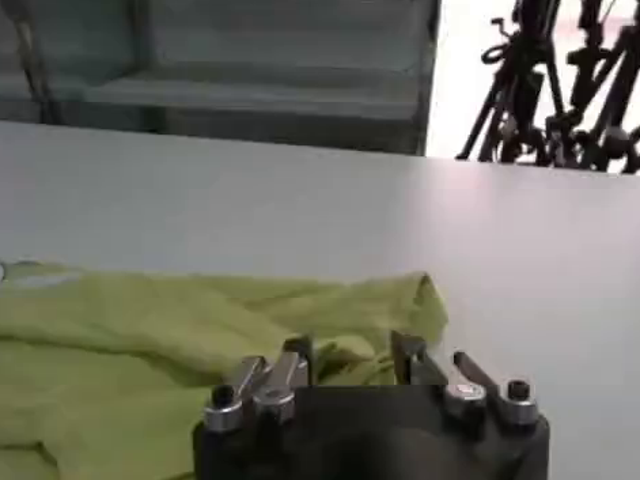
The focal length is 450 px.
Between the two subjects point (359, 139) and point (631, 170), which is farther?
point (359, 139)

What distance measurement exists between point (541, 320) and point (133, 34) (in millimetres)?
1548

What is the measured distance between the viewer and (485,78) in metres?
1.36

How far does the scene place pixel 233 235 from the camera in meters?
0.42

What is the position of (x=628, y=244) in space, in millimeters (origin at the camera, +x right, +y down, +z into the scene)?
(283, 4, 396)

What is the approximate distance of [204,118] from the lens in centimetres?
155.6

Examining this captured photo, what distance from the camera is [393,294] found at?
1.044 feet

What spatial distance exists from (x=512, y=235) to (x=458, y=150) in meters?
1.13

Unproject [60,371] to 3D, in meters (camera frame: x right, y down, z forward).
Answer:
(-0.154, 0.078, 0.273)

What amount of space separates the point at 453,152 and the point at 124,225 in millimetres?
1244

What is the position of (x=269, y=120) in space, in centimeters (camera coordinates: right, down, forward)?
(-16.3, -38.9, 149.5)

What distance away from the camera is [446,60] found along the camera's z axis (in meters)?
1.35

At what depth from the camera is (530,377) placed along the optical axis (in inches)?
10.38

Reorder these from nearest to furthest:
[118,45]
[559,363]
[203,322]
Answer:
[559,363]
[203,322]
[118,45]

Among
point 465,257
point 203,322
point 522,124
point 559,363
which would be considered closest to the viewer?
point 559,363

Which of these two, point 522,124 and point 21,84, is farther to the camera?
point 21,84

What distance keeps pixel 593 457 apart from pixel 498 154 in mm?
1012

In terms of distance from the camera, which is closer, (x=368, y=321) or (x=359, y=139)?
(x=368, y=321)

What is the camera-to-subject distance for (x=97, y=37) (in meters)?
1.32

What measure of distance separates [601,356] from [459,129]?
1.27m

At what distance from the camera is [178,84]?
1277 millimetres

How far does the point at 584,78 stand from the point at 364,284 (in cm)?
104.6

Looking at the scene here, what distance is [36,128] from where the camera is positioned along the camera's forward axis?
0.71 m
